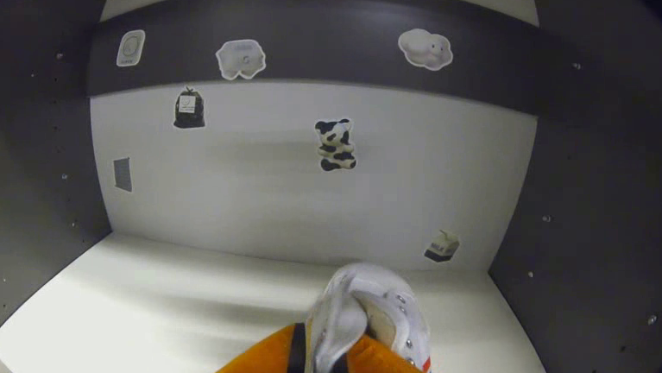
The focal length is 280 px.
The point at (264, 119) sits 22.1 centimeters from the camera.
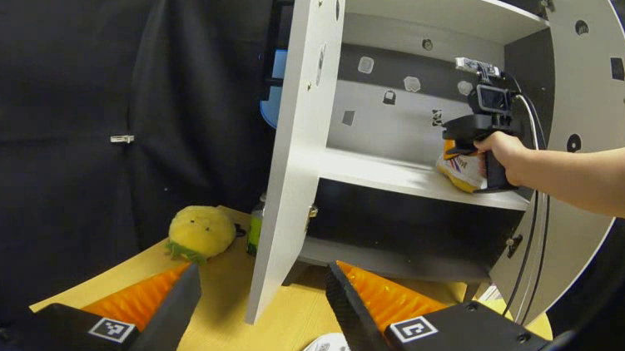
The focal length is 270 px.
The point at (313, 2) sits 18.9 centimeters from the camera.
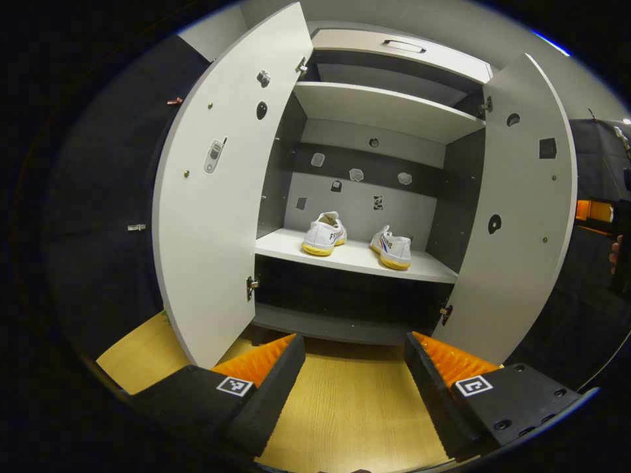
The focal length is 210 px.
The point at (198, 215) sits 24.7 centimeters from the camera.
